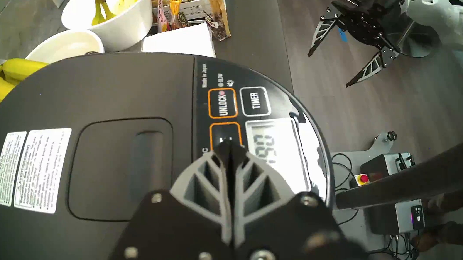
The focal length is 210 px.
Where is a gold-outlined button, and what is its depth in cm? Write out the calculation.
Pixel: (225, 131)
Edge pixels: (210, 136), (240, 131)
Apparent size = sqrt((240 - 210)**2 + (136 - 131)**2) = 30 px
True size ~ 1.8 cm
Depth = focal length * true size / apparent size = 210 * 1.8 / 30 = 12.6 cm
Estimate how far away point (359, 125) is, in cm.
134.9
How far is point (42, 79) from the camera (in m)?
0.152
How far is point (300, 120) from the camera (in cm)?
13.2
